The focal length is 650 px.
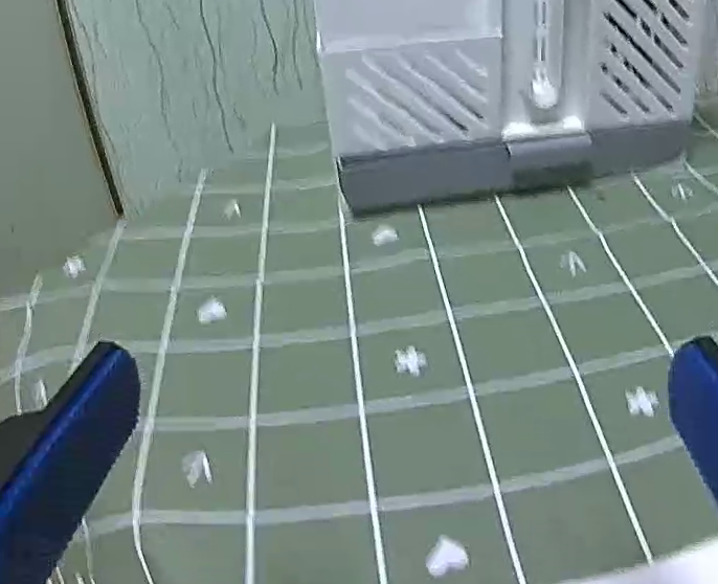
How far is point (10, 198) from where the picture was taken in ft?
2.51

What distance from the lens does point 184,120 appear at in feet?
2.89

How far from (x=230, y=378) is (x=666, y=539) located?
204 millimetres

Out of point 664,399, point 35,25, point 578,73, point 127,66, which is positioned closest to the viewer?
point 664,399

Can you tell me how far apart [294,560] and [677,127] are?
1.128 ft

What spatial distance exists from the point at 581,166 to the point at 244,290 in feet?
0.72

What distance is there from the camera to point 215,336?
327mm

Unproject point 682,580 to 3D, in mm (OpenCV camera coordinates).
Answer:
(114, 112, 199)

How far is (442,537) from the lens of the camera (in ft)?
0.77

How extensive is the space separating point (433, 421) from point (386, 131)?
176 millimetres

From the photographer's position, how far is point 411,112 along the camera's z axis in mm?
360

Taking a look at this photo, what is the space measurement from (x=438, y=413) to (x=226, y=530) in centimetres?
10.2

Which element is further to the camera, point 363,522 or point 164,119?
point 164,119

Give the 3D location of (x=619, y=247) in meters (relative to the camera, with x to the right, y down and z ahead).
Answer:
(0.146, -0.022, 0.343)

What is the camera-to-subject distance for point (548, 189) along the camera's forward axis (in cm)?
39.4

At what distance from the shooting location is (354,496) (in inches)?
9.87

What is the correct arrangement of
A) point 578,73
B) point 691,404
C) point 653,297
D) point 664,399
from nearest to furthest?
point 691,404 → point 664,399 → point 653,297 → point 578,73

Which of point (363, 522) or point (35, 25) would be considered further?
point (35, 25)

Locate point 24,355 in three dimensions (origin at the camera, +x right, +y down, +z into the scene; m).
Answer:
(-0.189, 0.043, 0.332)

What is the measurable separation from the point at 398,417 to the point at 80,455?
0.20 metres

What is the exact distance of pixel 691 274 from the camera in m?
0.32

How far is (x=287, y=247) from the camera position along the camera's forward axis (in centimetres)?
38.1

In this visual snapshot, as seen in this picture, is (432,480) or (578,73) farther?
(578,73)
